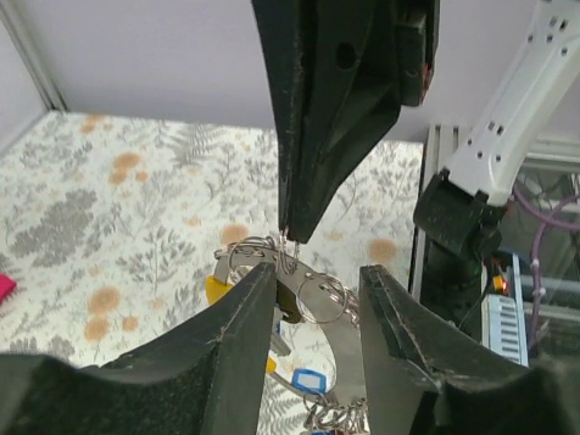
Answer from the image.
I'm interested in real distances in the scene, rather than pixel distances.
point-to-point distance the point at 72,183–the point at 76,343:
30.4 cm
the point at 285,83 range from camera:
17.8 cm
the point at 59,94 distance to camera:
96.2 cm
